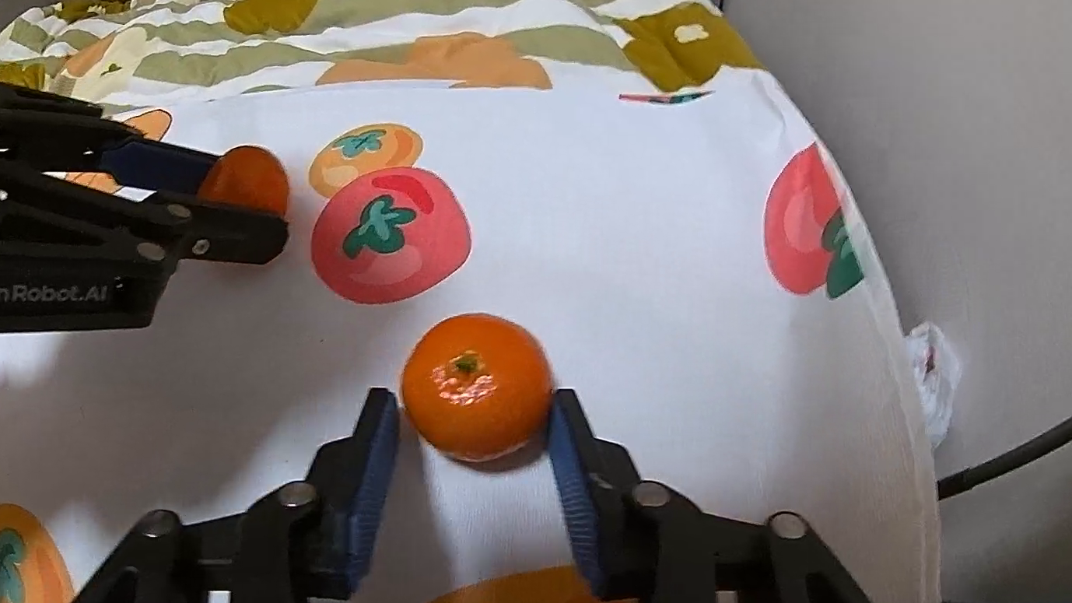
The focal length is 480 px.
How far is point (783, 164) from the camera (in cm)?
15.7
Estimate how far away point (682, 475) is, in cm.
11.3
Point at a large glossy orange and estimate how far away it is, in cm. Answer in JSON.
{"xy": [476, 380], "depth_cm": 10.6}
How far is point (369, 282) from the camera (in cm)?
15.7
